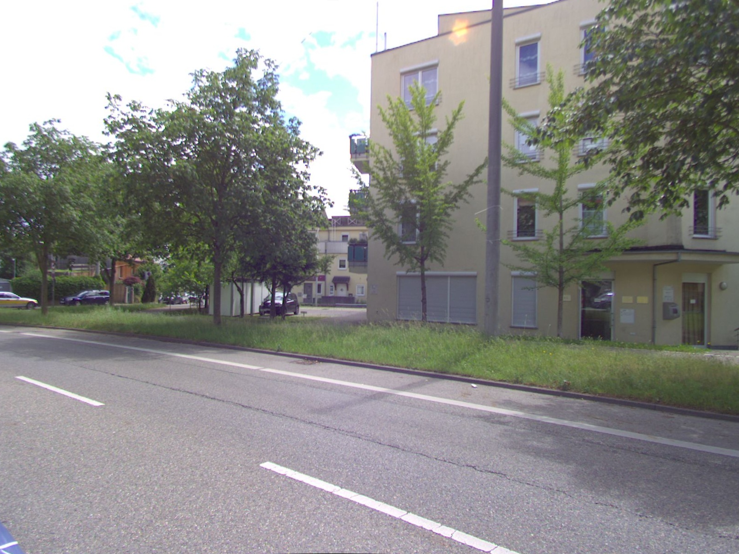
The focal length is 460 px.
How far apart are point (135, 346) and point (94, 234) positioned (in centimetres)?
979

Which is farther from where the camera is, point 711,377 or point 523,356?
point 523,356

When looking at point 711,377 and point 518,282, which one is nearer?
point 711,377

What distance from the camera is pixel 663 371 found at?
7.46 m

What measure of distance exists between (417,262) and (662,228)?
778 cm

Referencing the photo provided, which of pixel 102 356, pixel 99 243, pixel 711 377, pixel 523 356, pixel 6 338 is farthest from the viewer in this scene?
pixel 99 243

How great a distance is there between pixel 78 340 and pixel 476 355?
461 inches

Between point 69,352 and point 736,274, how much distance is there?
20.6m

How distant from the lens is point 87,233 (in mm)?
19036

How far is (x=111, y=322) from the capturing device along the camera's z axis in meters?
17.2

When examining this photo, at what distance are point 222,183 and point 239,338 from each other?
5.36m

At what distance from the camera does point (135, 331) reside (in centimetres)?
1451

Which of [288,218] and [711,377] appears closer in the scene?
[711,377]

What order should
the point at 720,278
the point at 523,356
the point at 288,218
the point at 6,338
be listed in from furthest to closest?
the point at 720,278 → the point at 6,338 → the point at 288,218 → the point at 523,356

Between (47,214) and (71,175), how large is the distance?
2567 millimetres

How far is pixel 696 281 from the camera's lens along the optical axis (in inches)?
648

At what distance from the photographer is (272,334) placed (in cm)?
1227

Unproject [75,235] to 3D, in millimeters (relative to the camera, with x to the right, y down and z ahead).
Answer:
(-13569, -1853, 20324)

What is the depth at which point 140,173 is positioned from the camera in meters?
11.7

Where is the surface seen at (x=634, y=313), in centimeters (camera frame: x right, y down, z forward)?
(887, 120, 1619)

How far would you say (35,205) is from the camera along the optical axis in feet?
61.4

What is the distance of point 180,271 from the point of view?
25050mm

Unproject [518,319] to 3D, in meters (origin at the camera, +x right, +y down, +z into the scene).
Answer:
(5.67, 1.57, 18.05)
